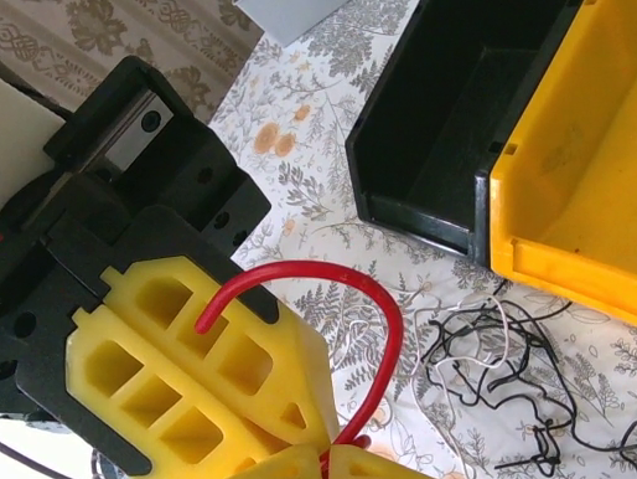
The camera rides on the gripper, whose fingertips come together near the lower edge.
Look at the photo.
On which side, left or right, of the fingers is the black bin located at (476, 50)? Right.
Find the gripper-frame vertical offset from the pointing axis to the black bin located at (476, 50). 0.079 meters up.
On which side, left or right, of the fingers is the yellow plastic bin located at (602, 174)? Right.
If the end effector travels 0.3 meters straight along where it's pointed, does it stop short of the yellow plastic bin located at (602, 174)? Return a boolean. False
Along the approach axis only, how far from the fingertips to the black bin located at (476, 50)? 0.347 meters.
